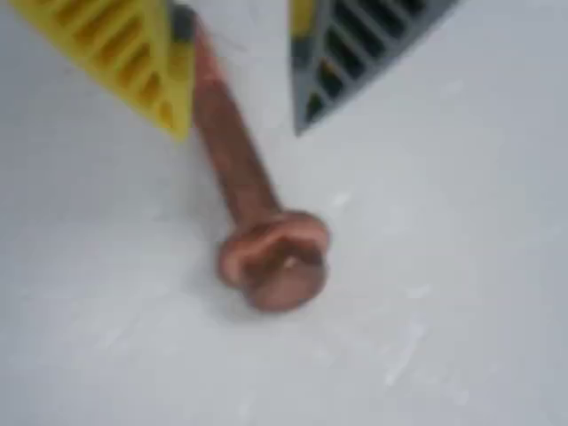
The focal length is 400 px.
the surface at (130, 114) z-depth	0.147 m
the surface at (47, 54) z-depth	0.137 m
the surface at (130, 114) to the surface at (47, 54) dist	0.032 m
